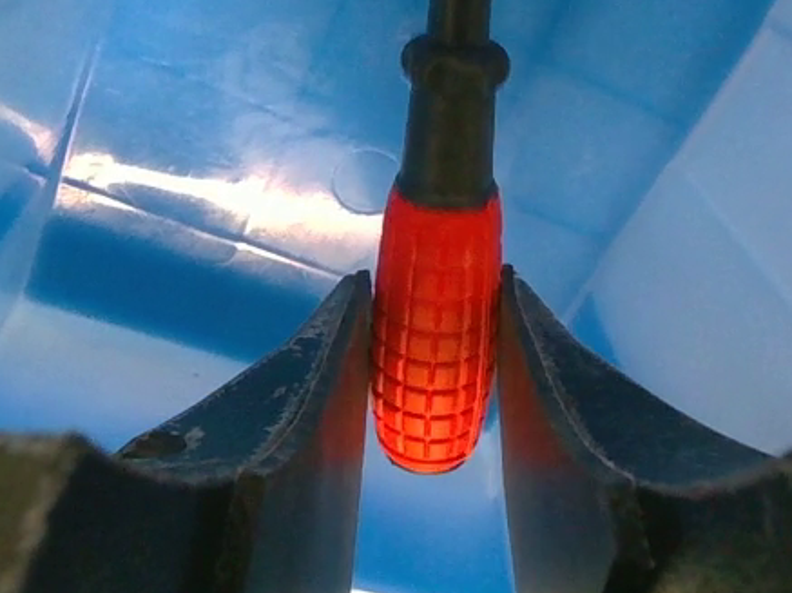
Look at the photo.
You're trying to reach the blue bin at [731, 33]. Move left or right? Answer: right
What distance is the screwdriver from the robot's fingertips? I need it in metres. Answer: about 0.024 metres
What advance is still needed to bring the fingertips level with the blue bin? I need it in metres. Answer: about 0.057 metres
